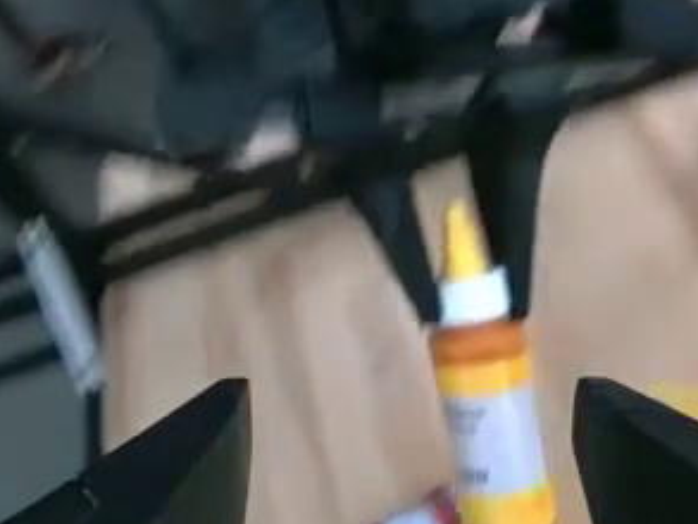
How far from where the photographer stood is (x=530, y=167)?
0.262 m

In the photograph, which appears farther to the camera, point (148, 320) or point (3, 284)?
point (3, 284)

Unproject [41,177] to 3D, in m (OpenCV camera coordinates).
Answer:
(-0.264, -0.072, 0.668)

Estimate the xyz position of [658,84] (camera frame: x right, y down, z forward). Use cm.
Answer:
(28.7, -16.4, 71.7)

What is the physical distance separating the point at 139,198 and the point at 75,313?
16.2 centimetres

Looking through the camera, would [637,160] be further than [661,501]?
Yes

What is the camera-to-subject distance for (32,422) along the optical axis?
1.762 metres

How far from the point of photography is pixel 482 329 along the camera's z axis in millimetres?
256

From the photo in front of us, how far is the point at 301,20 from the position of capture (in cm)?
203.8

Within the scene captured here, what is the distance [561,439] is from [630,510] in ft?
1.575

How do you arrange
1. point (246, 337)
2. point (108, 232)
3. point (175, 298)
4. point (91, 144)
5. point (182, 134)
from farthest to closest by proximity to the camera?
point (108, 232) > point (175, 298) > point (246, 337) > point (91, 144) > point (182, 134)

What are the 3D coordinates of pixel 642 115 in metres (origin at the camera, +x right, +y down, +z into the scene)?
(0.266, -0.133, 0.702)

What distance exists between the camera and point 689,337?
0.566m

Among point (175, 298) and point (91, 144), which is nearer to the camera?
point (91, 144)

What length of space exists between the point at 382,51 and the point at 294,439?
1.383ft

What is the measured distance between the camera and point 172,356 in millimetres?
691

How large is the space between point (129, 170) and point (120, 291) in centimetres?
15.6

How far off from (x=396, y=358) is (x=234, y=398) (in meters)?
0.531

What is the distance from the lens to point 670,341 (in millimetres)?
568

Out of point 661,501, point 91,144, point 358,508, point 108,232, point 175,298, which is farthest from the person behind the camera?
point 108,232

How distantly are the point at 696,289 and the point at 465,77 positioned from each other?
1.349ft

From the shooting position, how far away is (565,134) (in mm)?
715

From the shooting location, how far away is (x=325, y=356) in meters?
0.645
